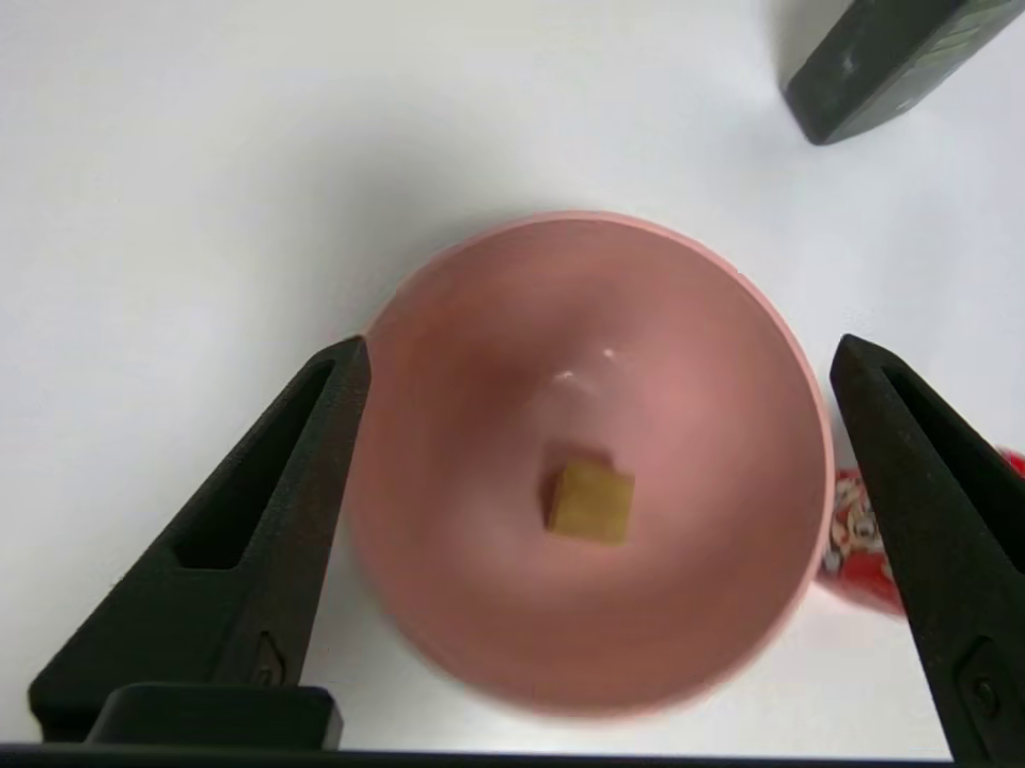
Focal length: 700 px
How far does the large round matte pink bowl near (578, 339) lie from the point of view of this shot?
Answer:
~27.0 cm
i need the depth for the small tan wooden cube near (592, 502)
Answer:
~25.0 cm
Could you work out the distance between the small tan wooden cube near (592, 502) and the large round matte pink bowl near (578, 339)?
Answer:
~6.4 cm
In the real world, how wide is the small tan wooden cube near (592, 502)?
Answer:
~2.8 cm
